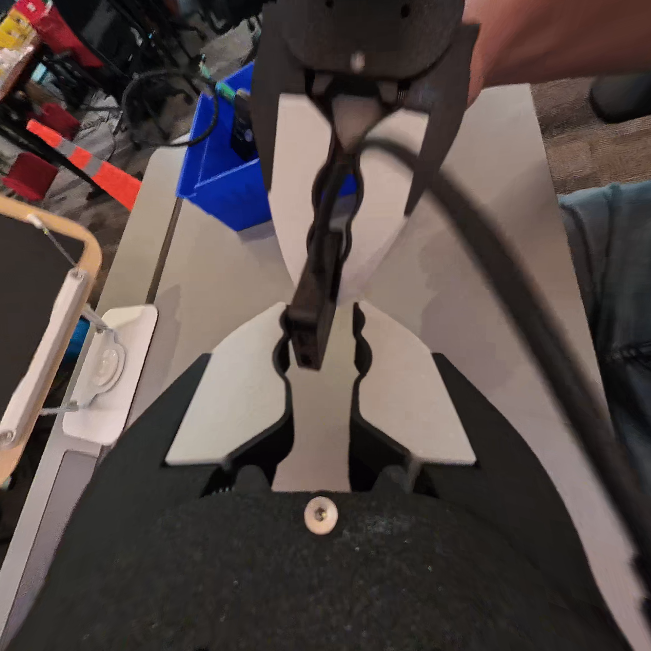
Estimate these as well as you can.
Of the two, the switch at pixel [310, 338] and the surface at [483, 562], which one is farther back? switch at pixel [310, 338]
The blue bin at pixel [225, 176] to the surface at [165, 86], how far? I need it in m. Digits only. 3.110
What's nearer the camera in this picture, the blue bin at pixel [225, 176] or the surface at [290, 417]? surface at [290, 417]
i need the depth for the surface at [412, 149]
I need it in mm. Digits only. 120
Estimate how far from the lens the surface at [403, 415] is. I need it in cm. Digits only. 7.2
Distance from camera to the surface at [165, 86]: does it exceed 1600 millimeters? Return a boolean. true
